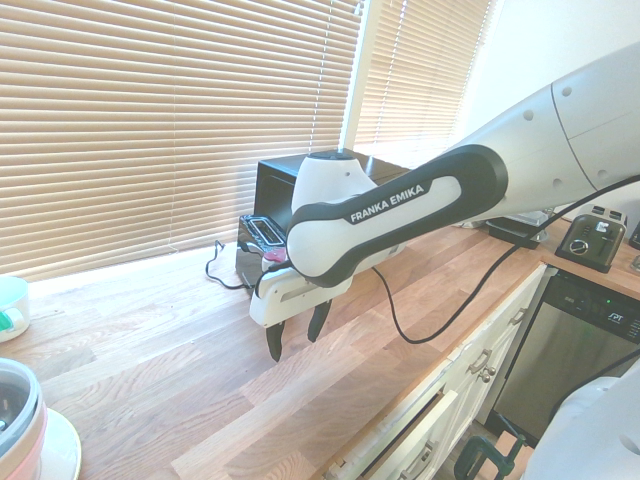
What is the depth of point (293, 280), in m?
0.590
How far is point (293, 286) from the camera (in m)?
0.596
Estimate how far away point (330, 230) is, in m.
0.430
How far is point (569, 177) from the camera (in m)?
0.337
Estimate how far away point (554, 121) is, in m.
0.331
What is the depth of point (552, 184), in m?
0.344
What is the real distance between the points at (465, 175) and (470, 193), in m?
0.016
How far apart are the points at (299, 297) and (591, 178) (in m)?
0.408
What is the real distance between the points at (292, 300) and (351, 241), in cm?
22.2
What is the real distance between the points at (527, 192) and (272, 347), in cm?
45.9
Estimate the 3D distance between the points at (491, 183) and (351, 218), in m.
0.138
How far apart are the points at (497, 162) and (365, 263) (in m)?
0.184
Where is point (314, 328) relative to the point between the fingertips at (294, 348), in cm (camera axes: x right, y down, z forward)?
3.5, -3.2, 1.3
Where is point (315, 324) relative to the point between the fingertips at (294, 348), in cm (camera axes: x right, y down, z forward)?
3.7, -4.0, 0.9
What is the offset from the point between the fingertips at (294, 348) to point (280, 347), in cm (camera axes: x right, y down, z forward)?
-2.0, -1.5, -5.0
